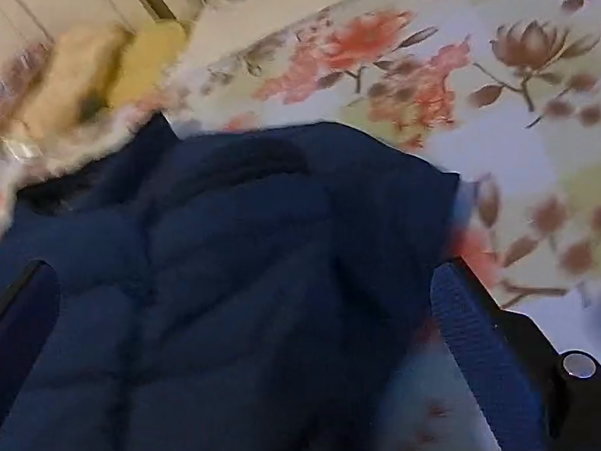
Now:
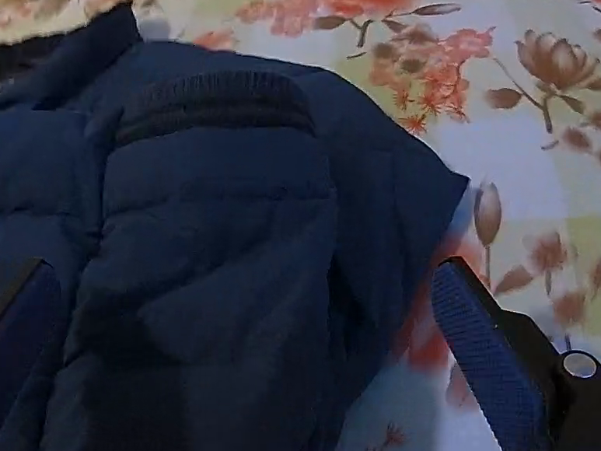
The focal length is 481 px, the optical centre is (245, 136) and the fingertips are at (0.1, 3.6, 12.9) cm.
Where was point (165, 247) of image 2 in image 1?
[197, 285]
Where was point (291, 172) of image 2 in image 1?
[289, 211]
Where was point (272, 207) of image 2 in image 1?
[279, 241]
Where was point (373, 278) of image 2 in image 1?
[384, 281]
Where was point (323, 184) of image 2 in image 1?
[318, 214]
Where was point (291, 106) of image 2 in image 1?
[282, 161]
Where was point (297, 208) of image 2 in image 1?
[298, 236]
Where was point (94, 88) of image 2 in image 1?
[144, 188]
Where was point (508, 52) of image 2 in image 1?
[484, 53]
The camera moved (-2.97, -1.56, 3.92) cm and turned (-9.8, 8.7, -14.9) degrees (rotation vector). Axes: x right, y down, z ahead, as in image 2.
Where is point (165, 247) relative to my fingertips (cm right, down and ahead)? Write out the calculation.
Same point in image 1: (197, 285)
Lens distortion: small
Corrected for the turn = (197, 285) rotated by (9.8, -8.7, 14.9) degrees = (99, 176)
Shift in y = 176 - 247 = -71 px
Pixels from centre = 176 - 136 = 40 px
Depth = (focal length * move down - pixels from centre * move ahead) / shift = (481 * (-1.56) - 40 * 3.92) / (-71) = (-750.36 - 156.8) / (-71) = -907.16 / (-71) = 12.8 cm
Right of the camera = (x - centre x) * depth / focal length = (165 - 245) * 12.8 / 481 = -2.1 cm
Down from the camera = (y - centre y) * depth / focal length = (247 - 136) * 12.8 / 481 = 3.0 cm
From the fingertips = (right, down, depth) - fingertips = (-2.1, 3.0, 12.8) - (0.1, 3.6, 12.9) = (-2.2, -0.6, -0.1) cm
Between the fingers? maybe
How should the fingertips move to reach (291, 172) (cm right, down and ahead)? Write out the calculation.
Same point in image 1: (289, 211)
Lens distortion: small
Corrected for the turn = (289, 211) rotated by (9.8, -8.7, 14.9) degrees = (206, 128)
Shift in x = 206 - 291 = -85 px
Pixels from centre = 206 - 245 = -39 px
Depth = (focal length * move right - pixels from centre * move ahead) / shift = (481 * (-2.97) - (-39) * 3.92) / (-85) = (-1428.57 - (-152.88)) / (-85) = -1275.69 / (-85) = 15.0 cm
Right of the camera = (x - centre x) * depth / focal length = (291 - 245) * 15.0 / 481 = 1.4 cm
Down from the camera = (y - centre y) * depth / focal length = (172 - 136) * 15.0 / 481 = 1.1 cm
From the fingertips = (right, down, depth) - fingertips = (1.4, 1.1, 15.0) - (0.1, 3.6, 12.9) = (1.3, -2.5, 2.1) cm
Between the fingers? no
